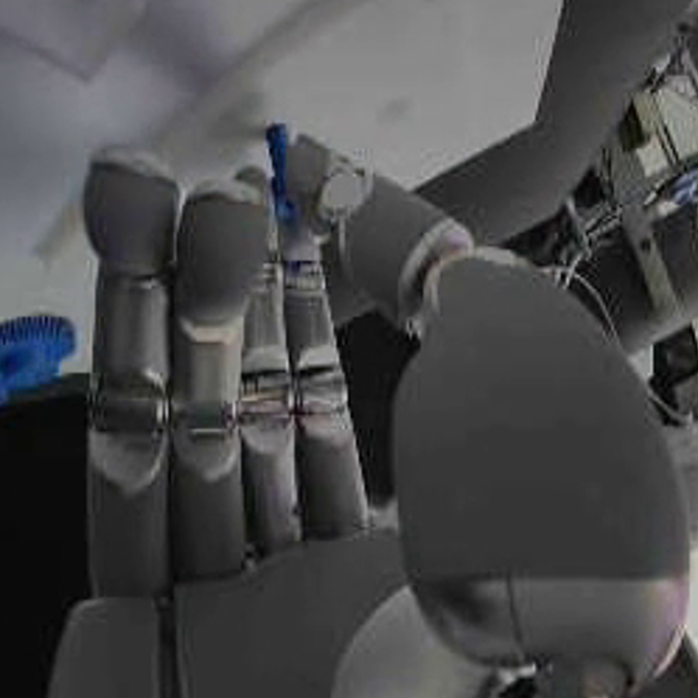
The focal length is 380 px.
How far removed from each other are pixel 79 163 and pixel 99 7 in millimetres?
55

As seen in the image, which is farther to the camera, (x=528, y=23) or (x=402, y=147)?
(x=402, y=147)

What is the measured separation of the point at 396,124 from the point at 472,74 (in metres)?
0.040

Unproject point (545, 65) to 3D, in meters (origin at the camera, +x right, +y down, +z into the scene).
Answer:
(0.102, -0.117, 0.156)

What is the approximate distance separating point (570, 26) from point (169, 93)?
0.173m

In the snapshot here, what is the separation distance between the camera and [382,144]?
0.172 meters

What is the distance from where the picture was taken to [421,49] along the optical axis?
0.119 meters

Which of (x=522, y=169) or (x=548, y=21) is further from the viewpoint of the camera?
(x=522, y=169)

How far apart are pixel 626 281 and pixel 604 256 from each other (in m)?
0.103

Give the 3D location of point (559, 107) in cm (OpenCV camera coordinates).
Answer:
(14.2, -12.9, 20.7)

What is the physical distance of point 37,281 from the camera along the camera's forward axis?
0.145 m

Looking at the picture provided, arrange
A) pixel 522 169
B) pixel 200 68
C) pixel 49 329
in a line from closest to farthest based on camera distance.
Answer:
1. pixel 200 68
2. pixel 49 329
3. pixel 522 169

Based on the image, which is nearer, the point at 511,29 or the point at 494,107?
the point at 511,29

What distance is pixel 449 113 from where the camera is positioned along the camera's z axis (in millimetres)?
170

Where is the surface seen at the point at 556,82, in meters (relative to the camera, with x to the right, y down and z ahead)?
(0.121, -0.124, 0.176)

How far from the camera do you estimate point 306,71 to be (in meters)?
0.110

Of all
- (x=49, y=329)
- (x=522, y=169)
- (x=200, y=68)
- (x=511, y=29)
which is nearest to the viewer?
(x=200, y=68)

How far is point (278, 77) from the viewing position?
10.7 centimetres

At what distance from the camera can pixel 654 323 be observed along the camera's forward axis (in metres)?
0.925

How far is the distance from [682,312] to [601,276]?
0.325 metres

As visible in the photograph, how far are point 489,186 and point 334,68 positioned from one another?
0.792 feet

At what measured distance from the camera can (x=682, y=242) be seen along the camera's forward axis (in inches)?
35.42

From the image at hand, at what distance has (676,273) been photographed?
89.8 centimetres
